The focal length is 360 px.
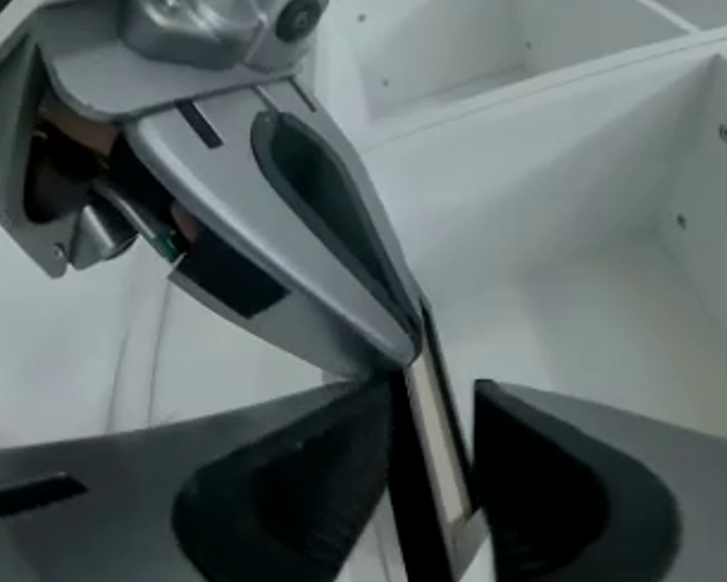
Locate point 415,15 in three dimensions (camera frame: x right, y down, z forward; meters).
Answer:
(0.074, -0.454, 0.483)

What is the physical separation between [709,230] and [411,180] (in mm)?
305

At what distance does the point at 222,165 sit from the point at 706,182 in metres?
0.387

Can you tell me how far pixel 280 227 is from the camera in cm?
10.8

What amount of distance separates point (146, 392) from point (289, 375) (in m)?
0.250

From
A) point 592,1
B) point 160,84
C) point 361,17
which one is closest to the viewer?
point 160,84

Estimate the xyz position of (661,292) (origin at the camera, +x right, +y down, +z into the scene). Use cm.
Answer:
(33.2, 1.9, 33.2)

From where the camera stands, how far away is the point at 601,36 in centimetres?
28.9

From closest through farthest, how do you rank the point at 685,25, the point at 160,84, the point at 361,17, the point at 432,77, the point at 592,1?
the point at 160,84 < the point at 685,25 < the point at 592,1 < the point at 361,17 < the point at 432,77

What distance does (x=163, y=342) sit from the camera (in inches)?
22.80

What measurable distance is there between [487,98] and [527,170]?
0.073 m

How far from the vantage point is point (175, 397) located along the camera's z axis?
0.525 m

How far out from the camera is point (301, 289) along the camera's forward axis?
10.9cm

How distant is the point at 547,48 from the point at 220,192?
22.93 inches

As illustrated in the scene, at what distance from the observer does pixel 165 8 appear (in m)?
0.078

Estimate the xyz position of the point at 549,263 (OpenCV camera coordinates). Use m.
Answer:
(0.217, -0.025, 0.391)

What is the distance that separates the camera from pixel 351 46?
53.3 cm

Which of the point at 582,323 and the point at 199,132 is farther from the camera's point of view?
the point at 582,323

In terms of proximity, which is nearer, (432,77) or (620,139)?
(620,139)

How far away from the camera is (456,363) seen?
41.2 centimetres

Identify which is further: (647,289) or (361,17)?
(361,17)

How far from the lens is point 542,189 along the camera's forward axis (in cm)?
27.8
